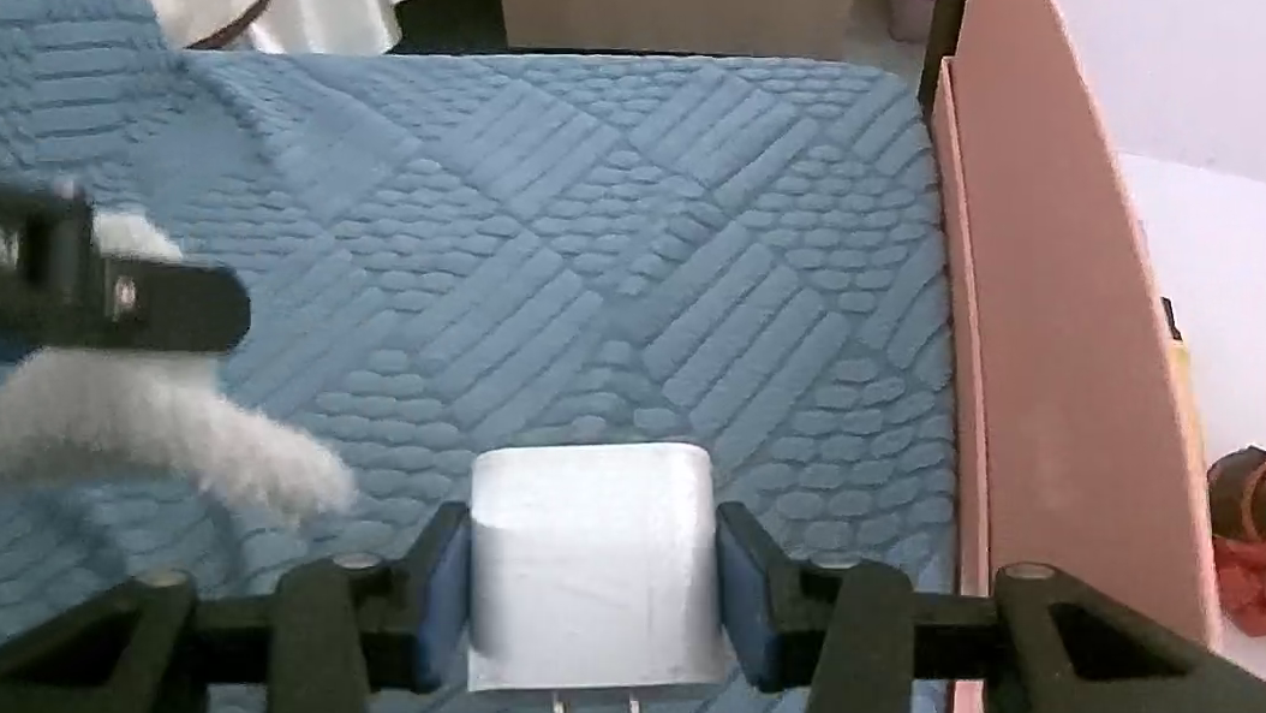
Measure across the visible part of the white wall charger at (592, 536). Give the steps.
Physical size ≈ 3.5 cm
Endpoints: (590, 445), (597, 689)
Apparent size = √((597 − 590)² + (689 − 445)²) = 244 px
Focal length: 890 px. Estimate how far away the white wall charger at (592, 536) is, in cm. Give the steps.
Distance from the camera = focal length × physical size / apparent size = 890 × 3.5 / 244 = 12.8 cm
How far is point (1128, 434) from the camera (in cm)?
13.4
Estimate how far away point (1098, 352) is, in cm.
15.5
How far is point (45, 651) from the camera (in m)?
0.067
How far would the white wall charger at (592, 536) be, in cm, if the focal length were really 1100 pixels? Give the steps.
Distance from the camera = focal length × physical size / apparent size = 1100 × 3.5 / 244 = 15.8 cm
